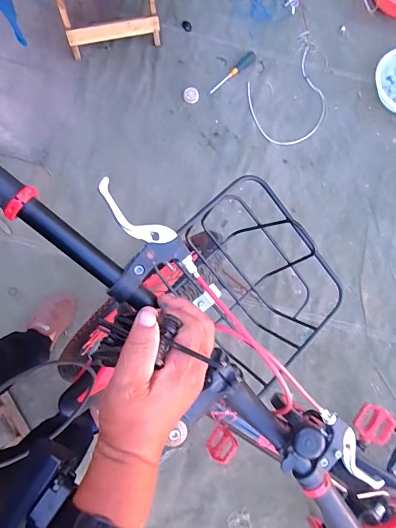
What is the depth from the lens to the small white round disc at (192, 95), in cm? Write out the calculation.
Opposite edges: (191, 87), (191, 104)
Actual size parallel to the image plane ≈ 5.9 cm
Size in pixels = 104 - 87 = 17 px
Focal length ≈ 380 px
Depth = focal length × actual size / size in pixels = 380 × 5.9 / 17 = 131.9 cm
